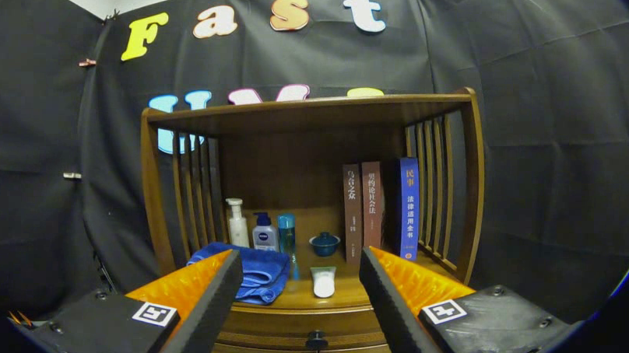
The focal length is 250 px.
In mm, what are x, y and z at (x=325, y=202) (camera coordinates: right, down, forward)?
(31, 83, 702)

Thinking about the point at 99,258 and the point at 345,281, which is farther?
the point at 99,258

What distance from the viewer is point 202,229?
0.557 m

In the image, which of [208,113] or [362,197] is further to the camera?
[362,197]

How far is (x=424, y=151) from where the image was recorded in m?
0.575

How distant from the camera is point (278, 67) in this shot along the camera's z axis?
0.947 metres

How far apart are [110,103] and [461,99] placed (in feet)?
4.680

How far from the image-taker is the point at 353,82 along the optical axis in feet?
3.197

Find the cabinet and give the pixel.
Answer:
[310, 351]

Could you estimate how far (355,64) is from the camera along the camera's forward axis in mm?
967

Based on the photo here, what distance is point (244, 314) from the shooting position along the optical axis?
15.02 inches

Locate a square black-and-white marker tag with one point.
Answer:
(155,314)

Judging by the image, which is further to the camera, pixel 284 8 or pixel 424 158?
pixel 284 8

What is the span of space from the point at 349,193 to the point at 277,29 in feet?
2.937

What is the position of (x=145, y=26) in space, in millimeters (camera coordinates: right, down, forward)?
(-908, -893, 904)

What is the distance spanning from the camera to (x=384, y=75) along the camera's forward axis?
97.7 cm

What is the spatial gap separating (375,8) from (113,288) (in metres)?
2.198

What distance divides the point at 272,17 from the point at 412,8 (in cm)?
71.5

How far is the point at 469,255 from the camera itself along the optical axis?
36.9 cm
